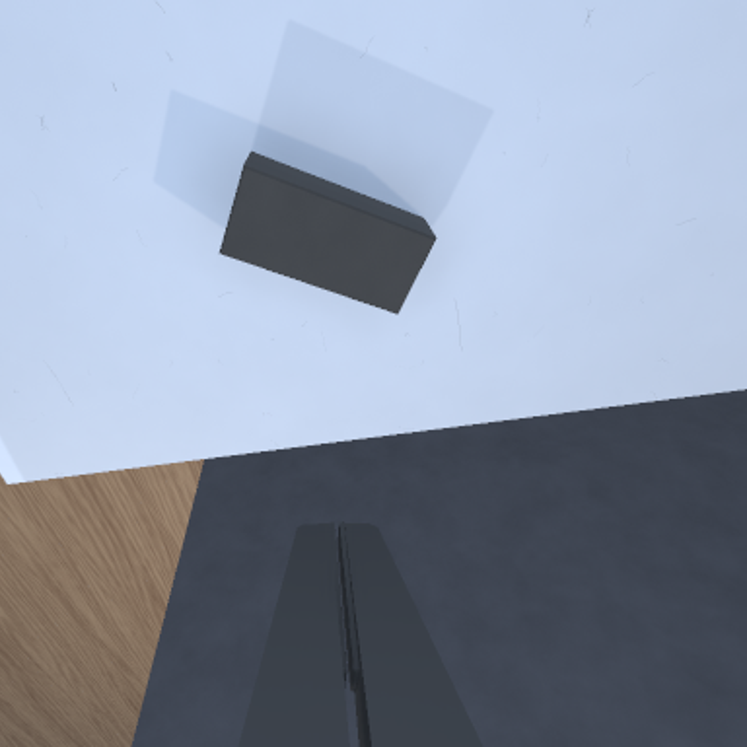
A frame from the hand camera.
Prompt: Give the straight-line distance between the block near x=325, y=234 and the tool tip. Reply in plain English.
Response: 18.3 cm in a straight line.

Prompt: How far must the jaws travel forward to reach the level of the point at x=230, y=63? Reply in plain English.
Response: Estimated 22.2 cm.

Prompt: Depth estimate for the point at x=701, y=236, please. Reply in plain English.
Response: Somewhere near 29.6 cm.

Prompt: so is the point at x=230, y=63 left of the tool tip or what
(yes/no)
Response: Yes.

